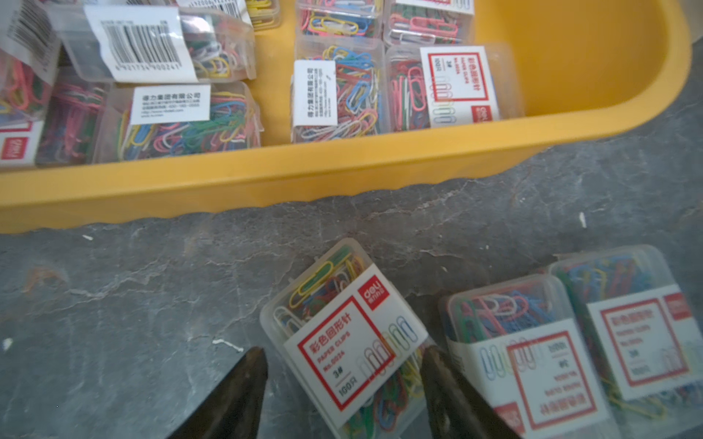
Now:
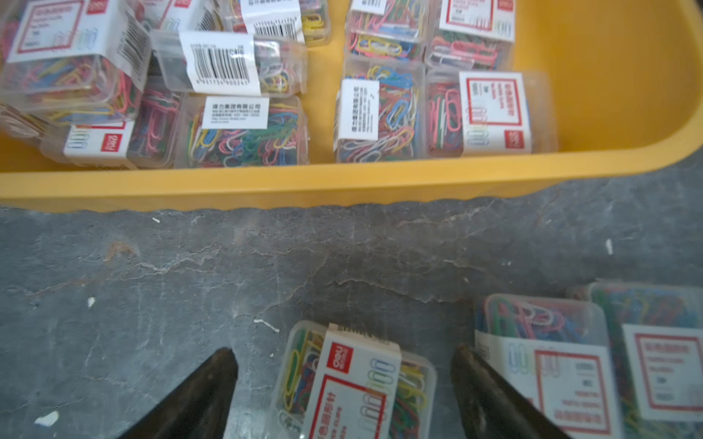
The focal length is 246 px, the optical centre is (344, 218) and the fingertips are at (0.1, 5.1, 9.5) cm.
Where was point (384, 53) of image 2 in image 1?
[339, 32]
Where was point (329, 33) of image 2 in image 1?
[278, 14]
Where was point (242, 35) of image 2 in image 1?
[166, 8]
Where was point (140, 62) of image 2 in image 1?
[44, 48]
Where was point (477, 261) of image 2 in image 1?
[454, 248]
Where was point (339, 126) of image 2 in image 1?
[294, 112]
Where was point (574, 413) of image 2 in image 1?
[559, 402]
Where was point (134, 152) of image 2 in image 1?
[48, 158]
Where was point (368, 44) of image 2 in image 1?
[321, 23]
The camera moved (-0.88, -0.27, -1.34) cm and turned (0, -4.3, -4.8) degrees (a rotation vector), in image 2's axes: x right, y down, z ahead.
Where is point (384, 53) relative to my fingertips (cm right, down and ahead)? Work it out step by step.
In image 1: (339, 32)
Lens distortion: small
Corrected for the turn = (339, 32) rotated by (0, 4.3, 4.8) degrees = (373, 32)
Parallax in y = 32 − 53 = -21 px
Pixels from centre = 32 − 218 = -186 px
Depth = (focal length × move down − pixels from centre × move ahead) ÷ parallax = (246 × (-0.27) − (-186) × (-1.34)) ÷ (-21) = (-66.42 − 249.24) ÷ (-21) = -315.66 ÷ (-21) = 15.0 cm
Right of the camera ≈ 2.5 cm
Down from the camera ≈ -9.4 cm
Offset = (right, down, depth) − fingertips = (2.5, -9.4, 15.0) − (0.1, 5.1, 9.5) = (2.4, -14.5, 5.5) cm
Between the fingers? no
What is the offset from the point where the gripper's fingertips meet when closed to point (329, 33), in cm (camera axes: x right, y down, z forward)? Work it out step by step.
In image 1: (278, 14)
Lens distortion: small
Corrected for the turn = (278, 14) rotated by (0, 4.3, 4.8) degrees = (314, 13)
Parallax in y = 13 − 33 = -20 px
Pixels from centre = 13 − 218 = -205 px
Depth = (focal length × move down − pixels from centre × move ahead) ÷ parallax = (246 × (-0.27) − (-205) × (-1.34)) ÷ (-20) = (-66.42 − 274.7) ÷ (-20) = -341.12 ÷ (-20) = 17.1 cm
Right of the camera ≈ -1.0 cm
Down from the camera ≈ -12.0 cm
Offset = (right, down, depth) − fingertips = (-1.0, -12.0, 17.1) − (0.1, 5.1, 9.5) = (-1.1, -17.1, 7.6) cm
Between the fingers? no
